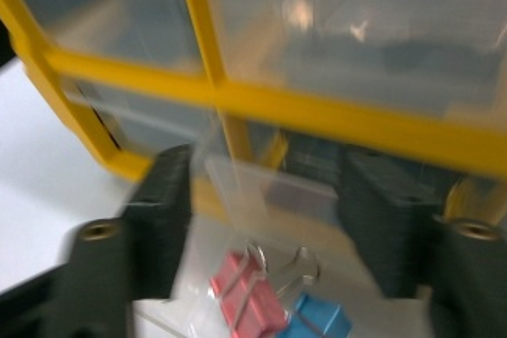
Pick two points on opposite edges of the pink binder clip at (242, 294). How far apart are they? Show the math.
True size ≈ 2.6 cm
Endpoints: (220, 302), (269, 285)
Size in the image = √((269 - 220)² + (302 - 285)²) = 52 px
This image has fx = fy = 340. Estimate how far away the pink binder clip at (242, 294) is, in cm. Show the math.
Depth = focal length · true size / size in the image = 340 · 2.6 / 52 = 17.0 cm
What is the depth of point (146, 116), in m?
0.187
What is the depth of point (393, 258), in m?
0.074
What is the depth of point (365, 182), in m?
0.084
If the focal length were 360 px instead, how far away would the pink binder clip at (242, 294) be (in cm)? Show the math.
Depth = focal length · true size / size in the image = 360 · 2.6 / 52 = 18.0 cm
